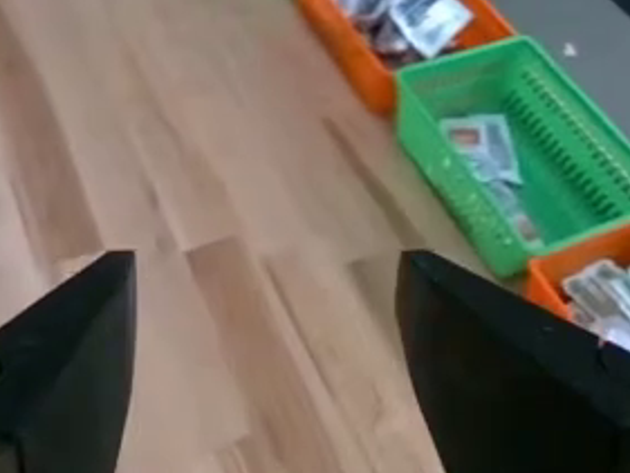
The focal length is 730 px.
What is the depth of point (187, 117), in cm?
52.5
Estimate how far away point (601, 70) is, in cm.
180.2
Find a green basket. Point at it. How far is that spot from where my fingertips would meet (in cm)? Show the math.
Where the fingertips would meet: pixel (279, 276), depth: about 10.9 cm
Green basket: pixel (595, 187), depth: about 47.3 cm
Ahead = object depth - fingertip depth = 47.3 - 10.9 = 36.4 cm
Right of the fingertips: about 24.2 cm
Down from the fingertips: about 0.4 cm
Total distance = sqrt(ahead^2 + right^2 + down^2) = sqrt(36.4^2 + 24.2^2 + 0.4^2) = 43.7 cm
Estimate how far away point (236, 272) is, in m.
0.449
